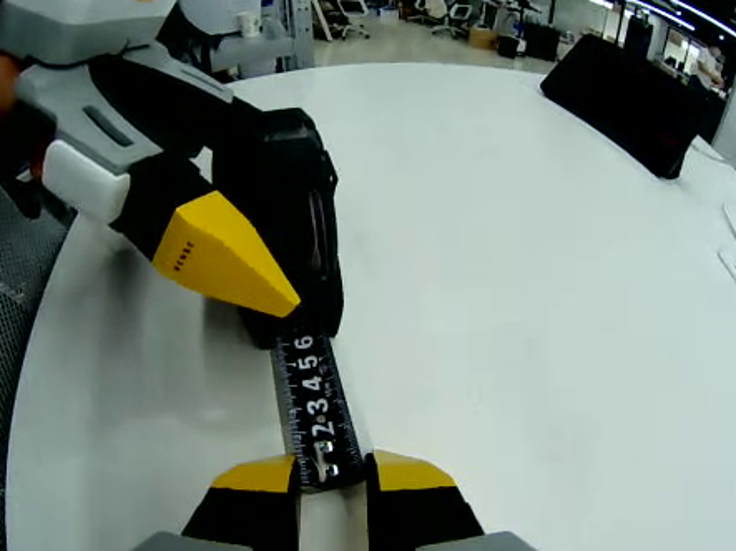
Query: I'd like the distance from the camera to pixel (x=416, y=14). A rough figure will do. Answer in a sentence.
Result: It's 4018 mm away.
Query: what is distance of the case near (x=293, y=223) to the camera
A rough figure will do. Tell me briefly.
Result: Maybe 123 mm.
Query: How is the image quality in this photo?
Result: The photo is bright but a bit soft and grainy, with wide-angle distortion that bends straight lines.
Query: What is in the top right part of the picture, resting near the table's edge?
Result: It is a black, box-like object with a long rectangular shape.
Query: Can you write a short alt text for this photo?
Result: Two yellow-tipped robot grippers handle a black tape measure over a white table.
